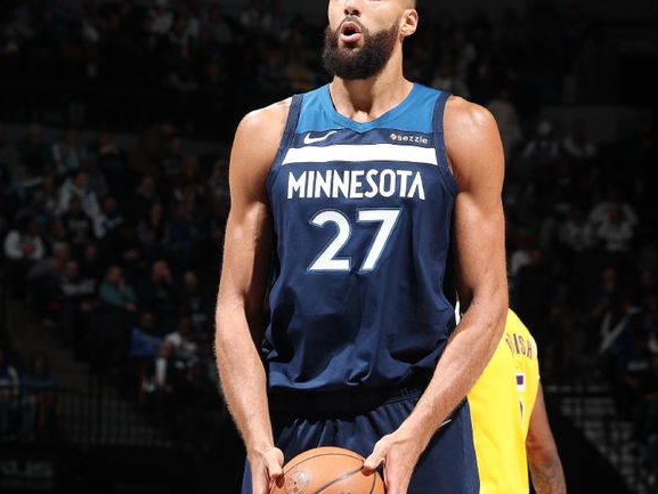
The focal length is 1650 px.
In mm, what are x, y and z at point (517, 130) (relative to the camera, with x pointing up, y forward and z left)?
(1736, 24692, -2809)

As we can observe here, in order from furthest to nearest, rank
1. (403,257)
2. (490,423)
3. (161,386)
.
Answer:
(161,386)
(490,423)
(403,257)

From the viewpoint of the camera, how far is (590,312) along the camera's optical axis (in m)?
21.4

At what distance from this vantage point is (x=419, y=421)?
13.7 feet

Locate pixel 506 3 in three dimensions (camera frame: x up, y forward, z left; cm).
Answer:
(413, 2818, -303)

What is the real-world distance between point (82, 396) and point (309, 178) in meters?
14.5

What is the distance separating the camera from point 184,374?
19132 mm

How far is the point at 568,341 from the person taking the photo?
2027 centimetres

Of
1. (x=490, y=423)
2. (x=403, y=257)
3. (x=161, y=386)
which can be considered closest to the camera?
(x=403, y=257)

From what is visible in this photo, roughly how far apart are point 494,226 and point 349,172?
16.6 inches

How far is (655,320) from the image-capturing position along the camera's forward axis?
2067 centimetres

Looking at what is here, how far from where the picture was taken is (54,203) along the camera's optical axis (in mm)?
21237

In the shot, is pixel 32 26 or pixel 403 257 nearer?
pixel 403 257

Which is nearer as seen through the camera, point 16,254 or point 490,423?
point 490,423

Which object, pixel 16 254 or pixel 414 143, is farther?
pixel 16 254

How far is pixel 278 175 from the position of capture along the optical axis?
14.6ft

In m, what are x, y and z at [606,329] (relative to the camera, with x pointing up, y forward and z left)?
(-1.03, 20.70, -3.47)

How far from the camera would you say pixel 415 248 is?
172 inches

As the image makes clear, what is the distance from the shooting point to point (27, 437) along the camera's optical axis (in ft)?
59.1

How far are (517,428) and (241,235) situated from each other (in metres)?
2.63

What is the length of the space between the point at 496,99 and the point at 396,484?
21344mm

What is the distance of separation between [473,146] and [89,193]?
691 inches

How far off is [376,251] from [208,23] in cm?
2176
